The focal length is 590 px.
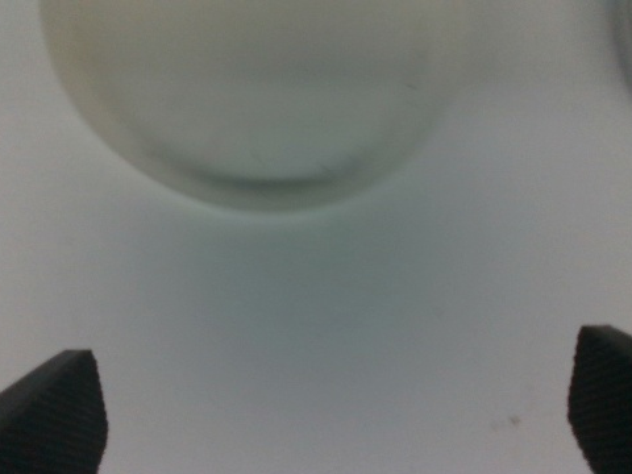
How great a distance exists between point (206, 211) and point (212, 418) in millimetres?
91

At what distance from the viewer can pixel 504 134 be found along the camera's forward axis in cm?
29.2

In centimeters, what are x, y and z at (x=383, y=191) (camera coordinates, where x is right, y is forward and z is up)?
(3.2, 28.0, 2.1)

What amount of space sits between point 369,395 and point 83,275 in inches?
5.35

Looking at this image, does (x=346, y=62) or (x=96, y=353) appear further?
(x=346, y=62)

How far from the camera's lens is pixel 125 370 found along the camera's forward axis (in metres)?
0.255

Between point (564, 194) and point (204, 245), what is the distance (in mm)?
174

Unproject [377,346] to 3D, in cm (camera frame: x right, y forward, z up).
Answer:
(2.8, 27.0, -5.0)

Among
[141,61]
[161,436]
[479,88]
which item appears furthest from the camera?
[479,88]

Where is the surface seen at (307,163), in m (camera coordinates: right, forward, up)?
(-0.004, 0.277, 0.034)

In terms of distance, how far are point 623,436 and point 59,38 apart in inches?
10.61

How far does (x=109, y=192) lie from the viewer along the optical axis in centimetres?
26.4

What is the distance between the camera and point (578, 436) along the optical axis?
117mm

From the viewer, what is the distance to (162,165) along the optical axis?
0.881 ft

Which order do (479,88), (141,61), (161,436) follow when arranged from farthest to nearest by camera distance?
(479,88) > (141,61) > (161,436)

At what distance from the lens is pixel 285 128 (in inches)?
10.94

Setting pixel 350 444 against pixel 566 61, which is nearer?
pixel 350 444

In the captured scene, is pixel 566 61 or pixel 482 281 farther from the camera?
pixel 566 61

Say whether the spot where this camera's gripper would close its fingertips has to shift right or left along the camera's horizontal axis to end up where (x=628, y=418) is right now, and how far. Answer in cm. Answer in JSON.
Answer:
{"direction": "right", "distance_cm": 4.8}

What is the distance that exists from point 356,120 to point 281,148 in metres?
0.038

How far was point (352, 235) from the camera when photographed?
27.6cm

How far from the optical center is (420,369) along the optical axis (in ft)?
0.890

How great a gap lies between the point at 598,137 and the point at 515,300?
0.094 meters

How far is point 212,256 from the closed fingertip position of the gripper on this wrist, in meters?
0.157

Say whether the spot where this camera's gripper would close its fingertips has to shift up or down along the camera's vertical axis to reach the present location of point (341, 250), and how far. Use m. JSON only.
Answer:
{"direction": "up", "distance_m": 0.023}

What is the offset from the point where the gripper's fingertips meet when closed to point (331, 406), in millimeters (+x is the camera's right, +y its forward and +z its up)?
(3, 145, -46)

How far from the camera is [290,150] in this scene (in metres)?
0.277
